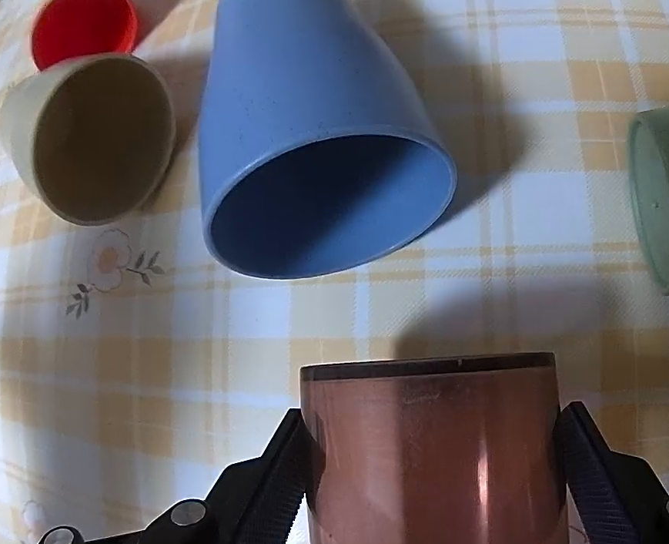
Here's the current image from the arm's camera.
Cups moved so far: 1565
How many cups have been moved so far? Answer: 1565 cups have been moved so far.
Find the distance between the point at [261, 134] and the camera. Answer: 10.5cm
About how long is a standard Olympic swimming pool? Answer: 50 metres
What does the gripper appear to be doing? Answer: Holding or moving a copper-brown container
So how far is the point at [310, 387] from the blue cup at pixel [306, 98]? Answer: 6.6cm
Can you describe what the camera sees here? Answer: A black gripper holds a shiny copper-brown cylindrical container over a yellow and white checked cloth with small flower prints. Several cups or cup-like items lie around it, including a blue one, a beige one and part of a green one. A red round object sits in the top left corner.
